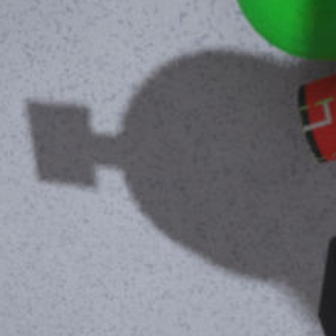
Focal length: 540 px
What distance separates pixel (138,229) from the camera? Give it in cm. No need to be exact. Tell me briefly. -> That's 19 cm.
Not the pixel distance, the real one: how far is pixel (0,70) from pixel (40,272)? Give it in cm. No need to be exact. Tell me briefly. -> Around 8 cm.
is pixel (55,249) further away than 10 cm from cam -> yep
